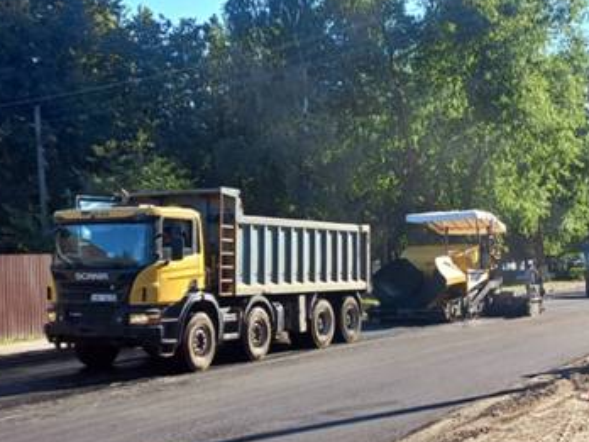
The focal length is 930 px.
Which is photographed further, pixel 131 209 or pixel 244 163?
pixel 244 163

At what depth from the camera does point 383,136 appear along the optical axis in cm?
3750

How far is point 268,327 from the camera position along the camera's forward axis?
17041 millimetres

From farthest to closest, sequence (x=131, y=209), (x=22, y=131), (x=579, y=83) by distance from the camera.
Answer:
(x=579, y=83)
(x=22, y=131)
(x=131, y=209)

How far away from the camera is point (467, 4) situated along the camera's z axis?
126ft

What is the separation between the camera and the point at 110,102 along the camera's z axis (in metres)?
37.5

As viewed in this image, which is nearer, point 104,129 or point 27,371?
point 27,371

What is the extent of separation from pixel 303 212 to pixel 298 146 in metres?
2.98

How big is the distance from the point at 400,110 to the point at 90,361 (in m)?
24.8

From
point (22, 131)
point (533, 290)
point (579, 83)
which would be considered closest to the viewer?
point (533, 290)

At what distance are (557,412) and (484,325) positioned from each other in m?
13.2

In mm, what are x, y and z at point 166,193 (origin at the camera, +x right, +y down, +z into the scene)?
(-2170, -463, 16327)

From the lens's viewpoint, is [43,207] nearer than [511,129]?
Yes

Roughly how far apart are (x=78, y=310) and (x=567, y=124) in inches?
1215

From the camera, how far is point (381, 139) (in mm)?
37413

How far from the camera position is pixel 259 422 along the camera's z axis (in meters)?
9.97

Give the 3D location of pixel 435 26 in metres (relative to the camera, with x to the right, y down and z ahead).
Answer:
(5.93, -8.21, 38.83)

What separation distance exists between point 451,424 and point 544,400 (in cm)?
194

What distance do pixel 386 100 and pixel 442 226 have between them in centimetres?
1369

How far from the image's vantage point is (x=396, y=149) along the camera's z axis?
37708 mm

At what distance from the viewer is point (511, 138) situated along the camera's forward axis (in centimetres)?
3831

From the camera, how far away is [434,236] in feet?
84.1

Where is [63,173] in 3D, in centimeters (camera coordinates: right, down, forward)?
(-892, -184, 3757)
